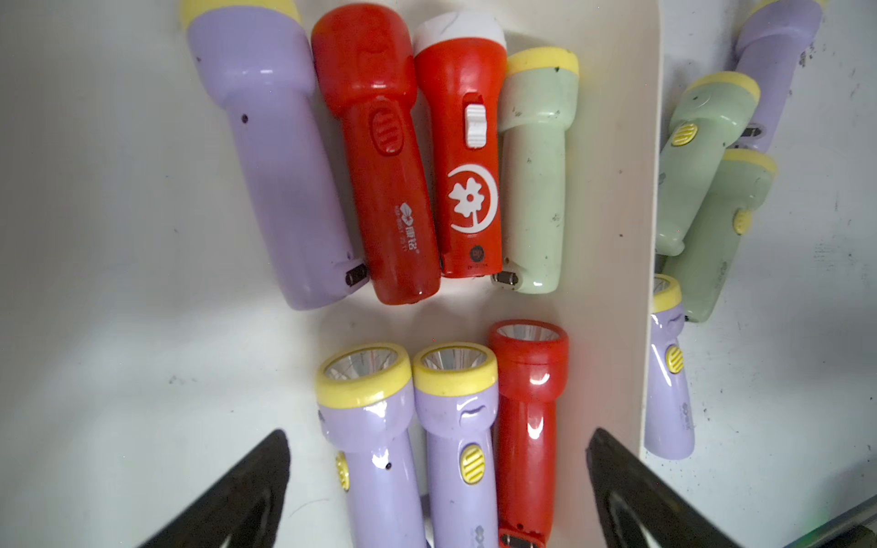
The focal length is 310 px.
Query: Is the lilac-bodied flashlight at (248, 42) closer to the image's right edge than to its left edge?
Result: no
Query: If the photo were rotated 180 degrees, which side would the lilac-bodied flashlight at (248, 42) end up on, right or left?
Result: right
